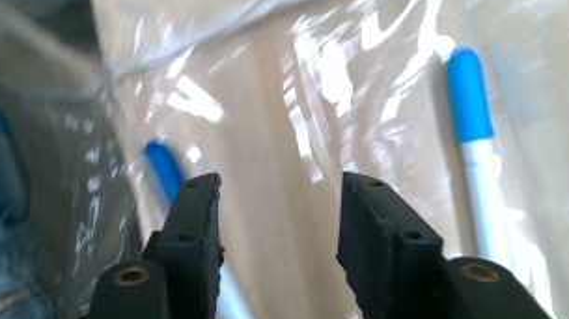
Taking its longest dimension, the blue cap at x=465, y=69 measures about 5 cm.
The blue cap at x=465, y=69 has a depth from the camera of 21 cm.
